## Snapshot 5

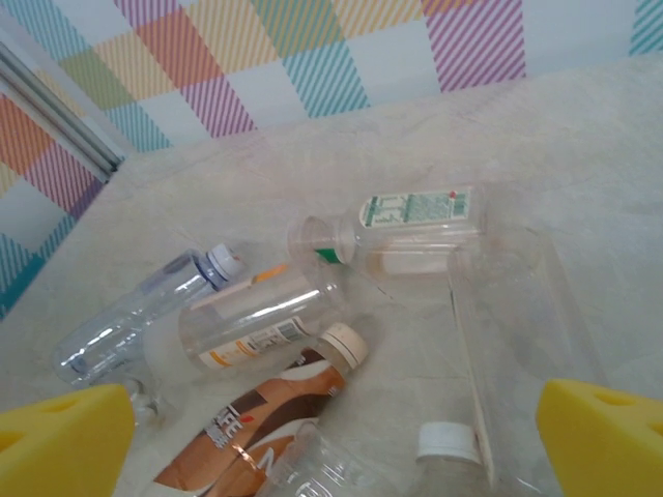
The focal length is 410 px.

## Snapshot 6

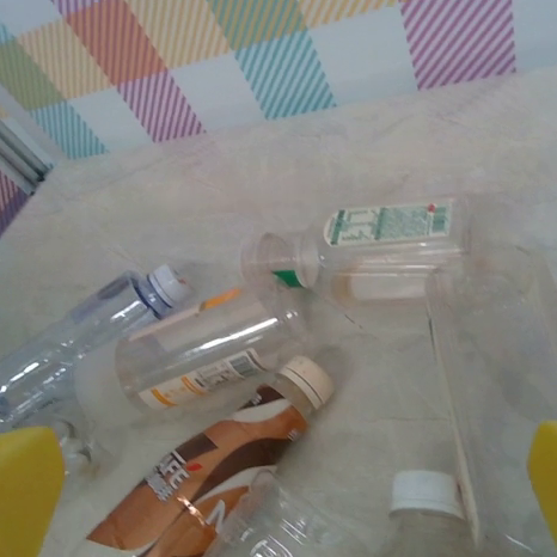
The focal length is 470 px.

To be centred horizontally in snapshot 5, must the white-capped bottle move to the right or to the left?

left

